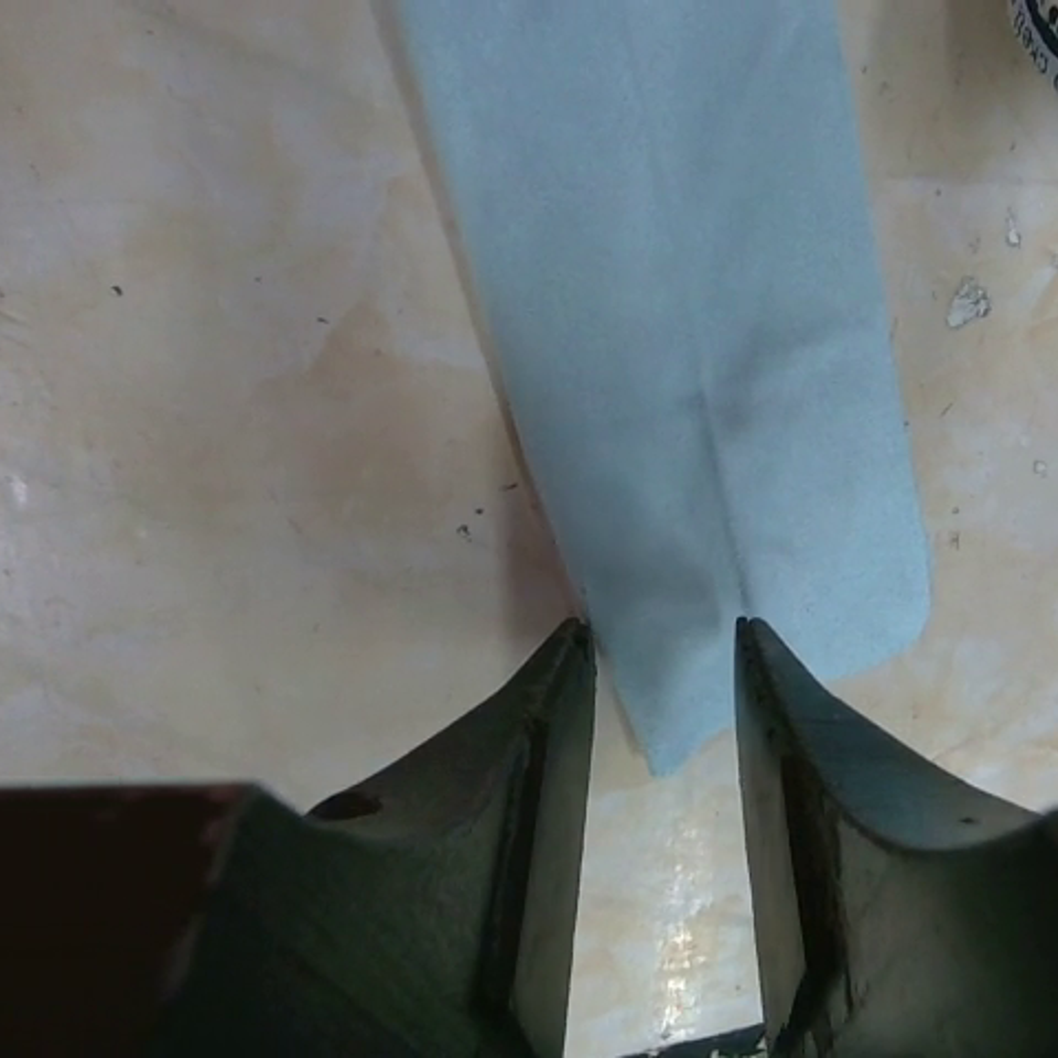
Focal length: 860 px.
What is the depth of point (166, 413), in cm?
12.0
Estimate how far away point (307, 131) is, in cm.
11.5
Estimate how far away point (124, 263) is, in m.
0.11
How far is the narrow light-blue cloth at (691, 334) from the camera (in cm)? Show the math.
True size: about 6.7 cm
Edge pixels: (501, 393), (880, 276)
Size in pixels = sqrt((880 - 501)^2 + (393 - 276)^2) = 397 px
Depth = focal length * true size / size in pixels = 860 * 6.7 / 397 = 14.5 cm
